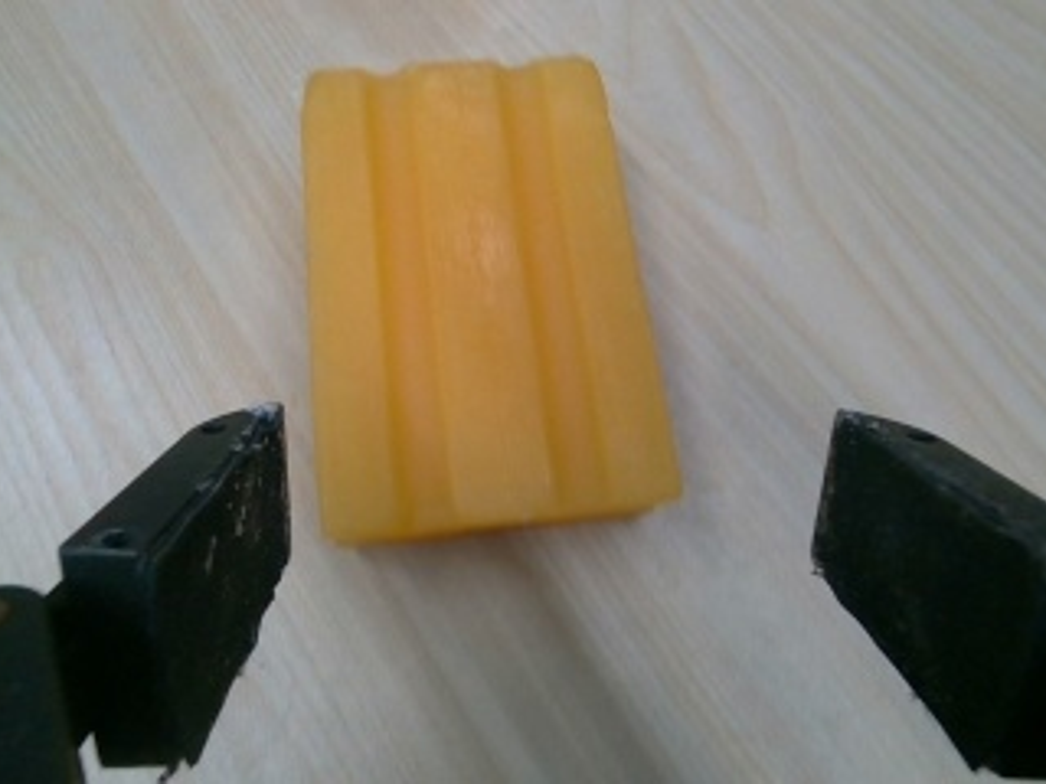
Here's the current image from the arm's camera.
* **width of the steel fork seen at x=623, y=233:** not in view
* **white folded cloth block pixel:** white folded cloth block not found
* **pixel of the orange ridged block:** x=485, y=302
